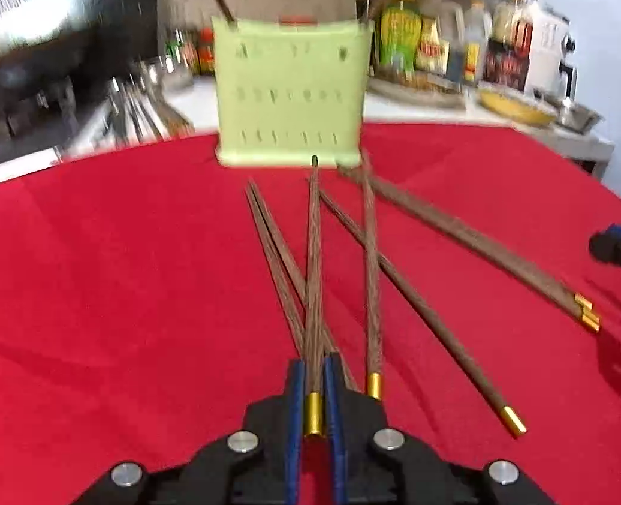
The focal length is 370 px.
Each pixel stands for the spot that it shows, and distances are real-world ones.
Measured point to point, point (355, 405) and point (187, 8) are 0.85 metres apart.
Ranking point (450, 148) and point (378, 434) by depth, the farther comes out as point (450, 148).
Point (590, 205) sits 0.34 metres from the camera.
Of point (187, 8) and point (355, 405), the one nearer the lens is point (355, 405).
Measured in 3D, the distance from point (113, 365) to point (378, 434) is 0.14 metres.
Point (395, 72) and point (113, 365) differ in depth, and the closer of them is point (113, 365).
